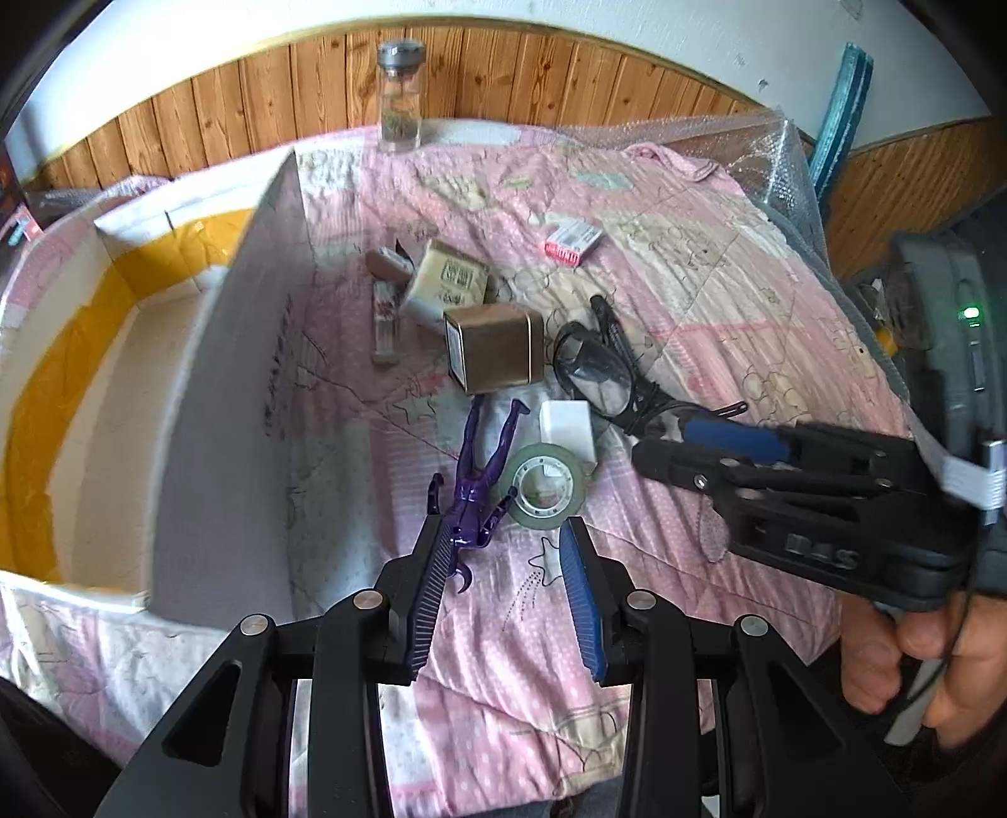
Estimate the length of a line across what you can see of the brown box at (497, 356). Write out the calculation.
Actual size: about 5.3 cm
Opposite edges: (491, 304), (502, 388)
Size in pixels = sqrt((502 - 491)^2 + (388 - 304)^2) = 85 px
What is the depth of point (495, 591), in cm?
19.3
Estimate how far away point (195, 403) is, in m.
0.103
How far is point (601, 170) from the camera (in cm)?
50.3
